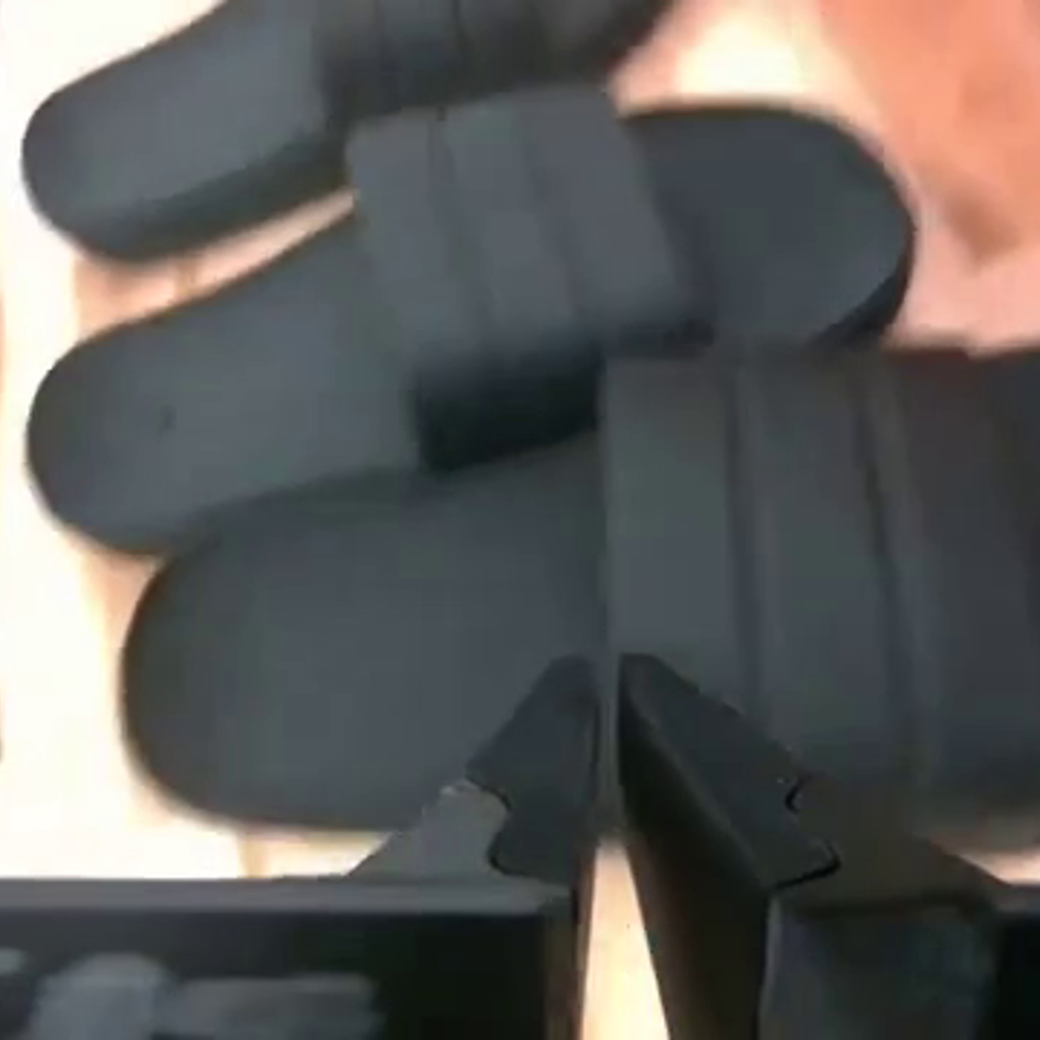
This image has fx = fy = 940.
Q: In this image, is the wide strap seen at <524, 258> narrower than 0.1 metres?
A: Yes
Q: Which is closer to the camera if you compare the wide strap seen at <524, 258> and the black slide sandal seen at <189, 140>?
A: The wide strap
